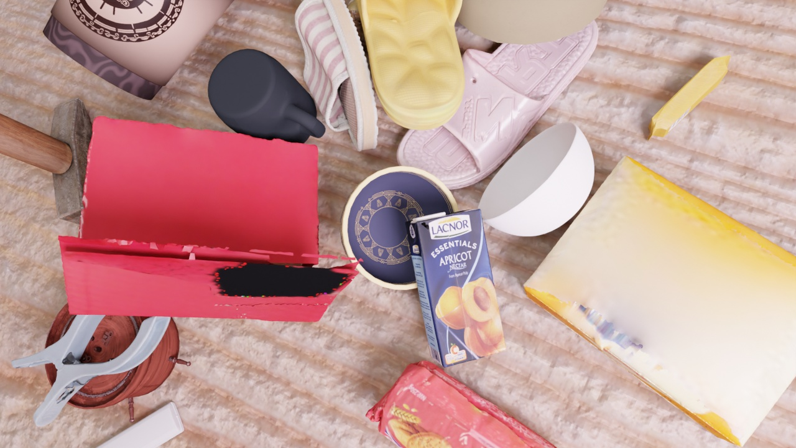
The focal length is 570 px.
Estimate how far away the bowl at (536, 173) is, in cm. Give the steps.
Edges: (489, 225), (582, 132)
True size ~ 11.7 cm
Apparent size = sqrt((582 - 489)**2 + (225 - 132)**2) = 132 px
Depth = focal length * true size / apparent size = 570 * 11.7 / 132 = 50.5 cm
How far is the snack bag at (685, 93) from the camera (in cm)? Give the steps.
Edges: (647, 137), (730, 57)
True size ~ 10.5 cm
Apparent size = sqrt((730 - 647)**2 + (137 - 57)**2) = 115 px
Depth = focal length * true size / apparent size = 570 * 10.5 / 115 = 52.0 cm
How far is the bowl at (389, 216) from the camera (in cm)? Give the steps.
Edges: (422, 170), (365, 277)
True size ~ 11.6 cm
Apparent size = sqrt((422 - 365)**2 + (277 - 170)**2) = 121 px
Depth = focal length * true size / apparent size = 570 * 11.6 / 121 = 54.6 cm
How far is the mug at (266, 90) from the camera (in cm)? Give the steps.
Edges: (221, 60), (303, 142)
True size ~ 12.2 cm
Apparent size = sqrt((303 - 221)**2 + (142 - 60)**2) = 116 px
Depth = focal length * true size / apparent size = 570 * 12.2 / 116 = 59.9 cm
